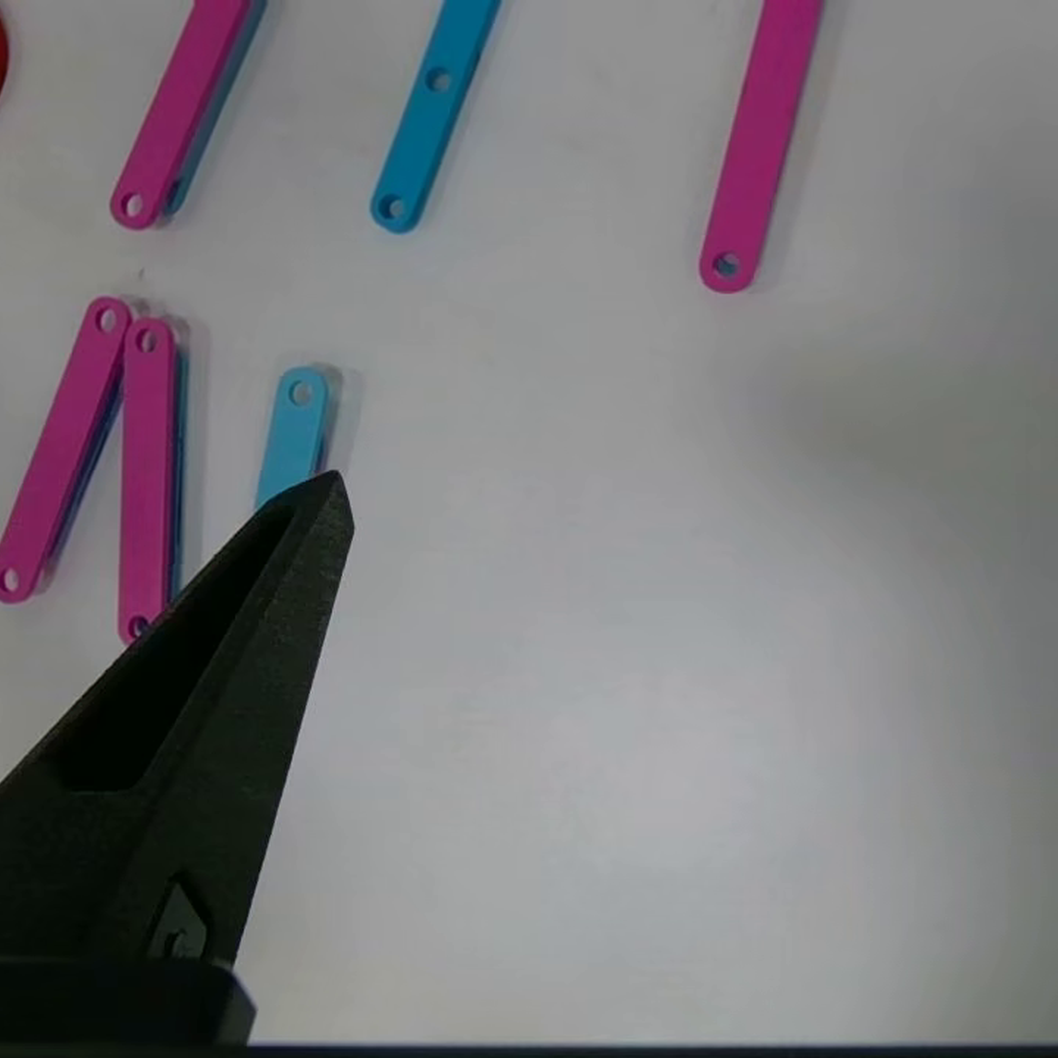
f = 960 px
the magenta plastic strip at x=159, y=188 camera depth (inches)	14.5
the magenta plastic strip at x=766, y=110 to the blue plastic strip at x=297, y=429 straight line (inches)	8.1
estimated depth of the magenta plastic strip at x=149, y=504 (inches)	14.6
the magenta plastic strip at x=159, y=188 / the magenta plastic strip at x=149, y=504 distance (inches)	4.8
